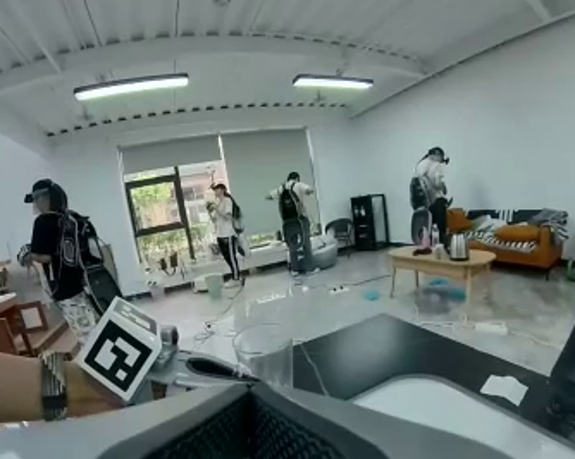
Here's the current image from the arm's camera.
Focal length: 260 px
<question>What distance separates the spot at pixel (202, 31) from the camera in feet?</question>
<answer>7.2 ft</answer>
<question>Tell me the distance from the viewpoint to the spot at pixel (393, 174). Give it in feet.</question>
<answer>15.4 ft</answer>
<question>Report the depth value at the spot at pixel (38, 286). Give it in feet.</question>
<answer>9.0 ft</answer>
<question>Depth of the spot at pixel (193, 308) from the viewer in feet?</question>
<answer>9.9 ft</answer>
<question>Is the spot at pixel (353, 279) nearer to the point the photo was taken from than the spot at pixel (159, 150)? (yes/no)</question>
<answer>yes</answer>
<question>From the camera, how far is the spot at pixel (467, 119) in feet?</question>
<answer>10.8 ft</answer>
